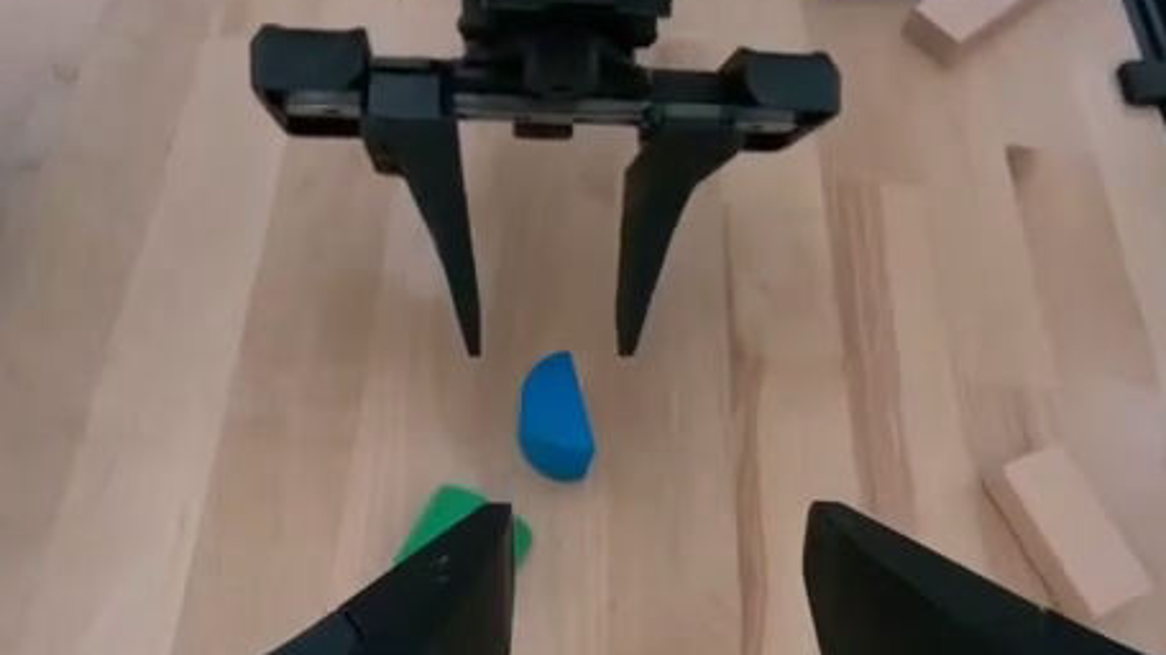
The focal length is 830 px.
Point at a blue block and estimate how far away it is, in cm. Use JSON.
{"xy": [553, 423], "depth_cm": 27.6}
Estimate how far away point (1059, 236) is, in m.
0.373
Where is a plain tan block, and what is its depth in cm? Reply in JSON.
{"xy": [1075, 546], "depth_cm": 29.3}
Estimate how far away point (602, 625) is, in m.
0.279
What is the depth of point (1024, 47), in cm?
42.3
